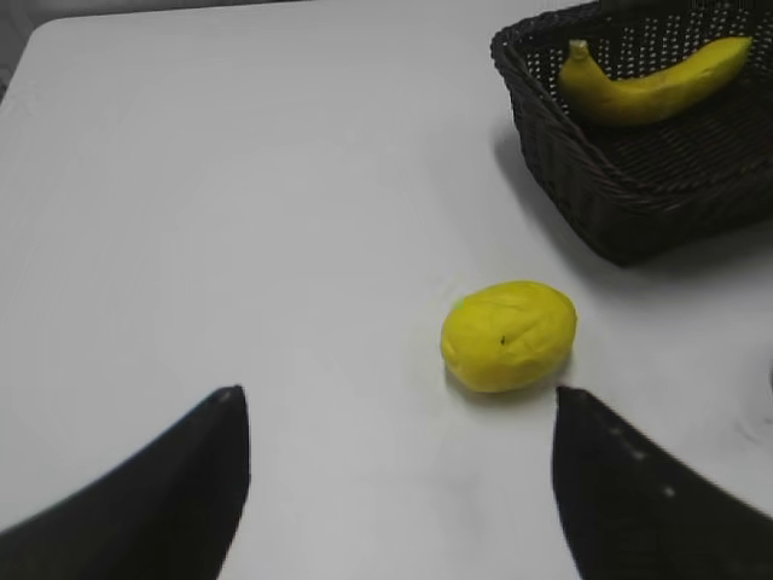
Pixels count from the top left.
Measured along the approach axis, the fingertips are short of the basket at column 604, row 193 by 241mm.
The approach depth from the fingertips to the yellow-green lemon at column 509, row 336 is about 198mm.
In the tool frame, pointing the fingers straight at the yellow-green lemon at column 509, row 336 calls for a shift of 63mm right and 77mm down.
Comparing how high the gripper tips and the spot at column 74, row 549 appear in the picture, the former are higher.
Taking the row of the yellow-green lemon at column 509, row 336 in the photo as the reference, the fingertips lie below it.
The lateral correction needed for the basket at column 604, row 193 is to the right.
